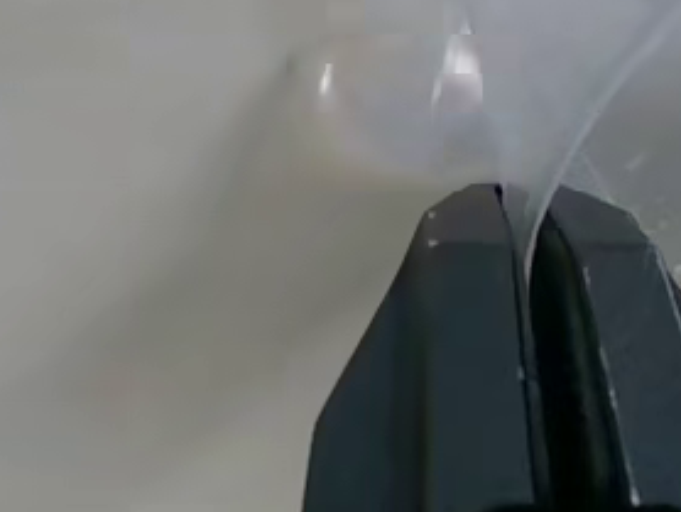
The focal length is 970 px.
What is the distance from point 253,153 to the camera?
0.298 m

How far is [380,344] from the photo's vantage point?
0.070 m

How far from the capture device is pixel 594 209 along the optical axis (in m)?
0.079

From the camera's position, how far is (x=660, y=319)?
67 millimetres

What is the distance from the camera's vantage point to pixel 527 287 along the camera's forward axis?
72 mm

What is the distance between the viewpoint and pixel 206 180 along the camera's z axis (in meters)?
0.293

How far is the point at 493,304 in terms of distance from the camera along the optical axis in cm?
6.9
